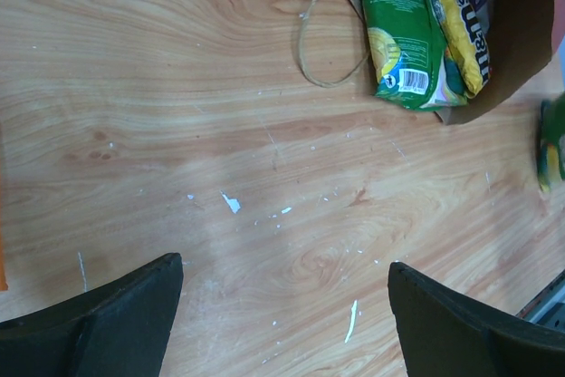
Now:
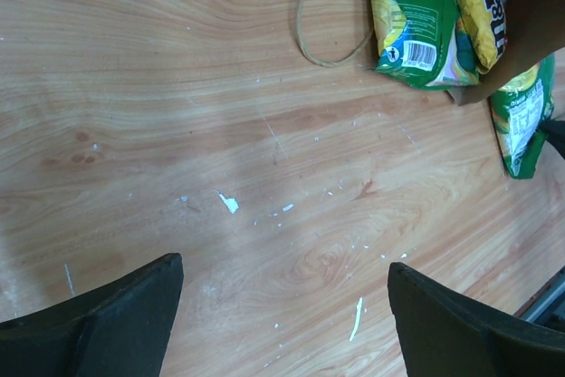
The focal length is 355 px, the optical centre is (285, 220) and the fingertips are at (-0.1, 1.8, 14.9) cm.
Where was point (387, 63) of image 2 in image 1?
[385, 89]
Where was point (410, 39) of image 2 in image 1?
[405, 67]
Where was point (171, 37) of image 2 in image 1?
[182, 52]
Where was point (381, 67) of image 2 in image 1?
[380, 93]
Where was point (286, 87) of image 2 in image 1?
[285, 100]
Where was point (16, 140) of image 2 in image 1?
[41, 135]
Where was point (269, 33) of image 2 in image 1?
[270, 52]
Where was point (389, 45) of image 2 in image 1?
[387, 73]
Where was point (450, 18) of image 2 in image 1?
[439, 48]
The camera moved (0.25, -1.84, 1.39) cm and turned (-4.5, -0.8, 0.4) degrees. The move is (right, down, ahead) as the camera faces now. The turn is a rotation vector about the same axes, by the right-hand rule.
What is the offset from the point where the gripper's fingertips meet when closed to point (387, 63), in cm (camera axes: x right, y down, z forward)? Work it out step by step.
In image 1: (385, 89)
Lens distortion: small
With the camera's turn undone = (385, 89) rotated by (4.5, 0.8, -0.4) degrees = (393, 55)
Shift in y = 55 - 63 = -8 px, too small to triangulate
Depth by eye: about 25.6 cm
Right of the camera = (x - centre x) * depth / focal length = (387 - 285) * 25.6 / 355 = 7.4 cm
Down from the camera = (y - centre y) * depth / focal length = (63 - 220) * 25.6 / 355 = -11.3 cm
From the fingertips = (right, down, depth) - fingertips = (7.4, -11.3, 25.6) - (-0.1, 1.8, 14.9) = (7.5, -13.1, 10.7) cm
Between the fingers? no
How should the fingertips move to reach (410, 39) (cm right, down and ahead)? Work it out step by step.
In image 1: (405, 67)
Lens distortion: too large to triangulate
Depth by eye: about 25.8 cm
Right of the camera: about 9.2 cm
Down from the camera: about -13.3 cm
From the fingertips = (right, down, depth) - fingertips = (9.2, -13.3, 25.8) - (-0.1, 1.8, 14.9) = (9.3, -15.1, 10.9) cm
Between the fingers? no
